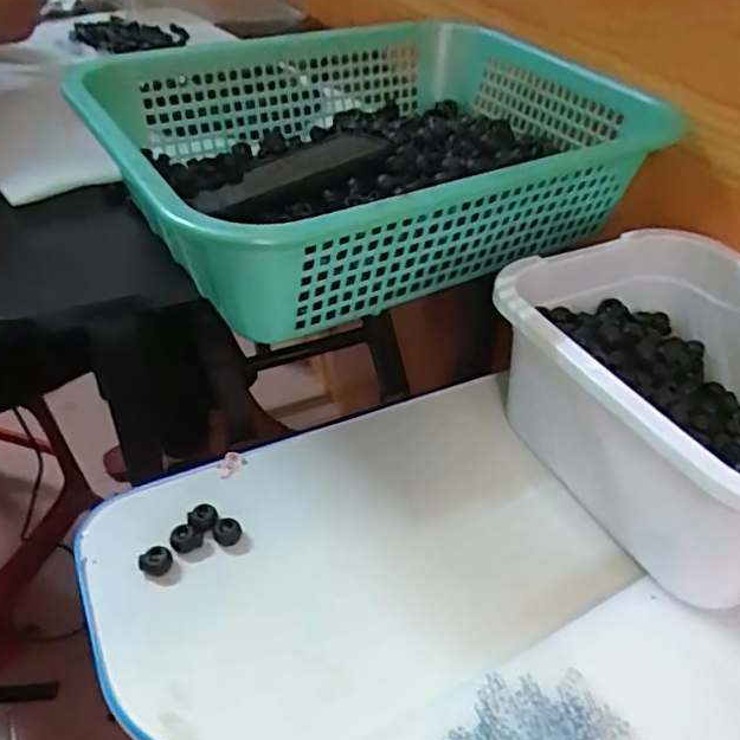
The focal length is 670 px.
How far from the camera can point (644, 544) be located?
1.294 ft

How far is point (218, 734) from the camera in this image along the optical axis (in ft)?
1.116

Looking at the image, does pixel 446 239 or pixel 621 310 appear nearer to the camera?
pixel 446 239

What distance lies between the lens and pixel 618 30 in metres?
0.745

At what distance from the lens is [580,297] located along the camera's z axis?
20.16 inches

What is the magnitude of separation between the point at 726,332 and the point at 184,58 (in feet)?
1.491

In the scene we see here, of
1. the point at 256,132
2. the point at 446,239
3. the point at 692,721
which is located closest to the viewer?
the point at 692,721

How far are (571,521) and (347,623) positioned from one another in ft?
0.568

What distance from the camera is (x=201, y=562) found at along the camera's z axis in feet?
1.376

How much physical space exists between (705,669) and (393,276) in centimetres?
28.8

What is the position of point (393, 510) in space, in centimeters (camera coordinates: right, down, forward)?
(1.6, 9.3, 44.1)

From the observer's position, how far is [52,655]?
3.361ft

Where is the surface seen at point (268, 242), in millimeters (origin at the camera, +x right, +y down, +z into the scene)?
(-50, -63, 334)

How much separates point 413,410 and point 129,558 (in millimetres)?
230

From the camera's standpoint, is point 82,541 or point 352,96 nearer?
point 82,541

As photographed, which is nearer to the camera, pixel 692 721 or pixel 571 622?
pixel 692 721

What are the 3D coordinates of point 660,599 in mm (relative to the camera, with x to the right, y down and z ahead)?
(175, 138, 400)

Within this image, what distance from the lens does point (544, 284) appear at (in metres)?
0.490

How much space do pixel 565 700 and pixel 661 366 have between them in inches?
9.49

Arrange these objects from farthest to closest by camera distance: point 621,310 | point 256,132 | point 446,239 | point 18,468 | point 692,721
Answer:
point 18,468 > point 256,132 > point 621,310 > point 446,239 > point 692,721

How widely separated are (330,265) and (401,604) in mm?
204

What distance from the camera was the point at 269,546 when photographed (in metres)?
0.428

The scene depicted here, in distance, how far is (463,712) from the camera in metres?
0.342
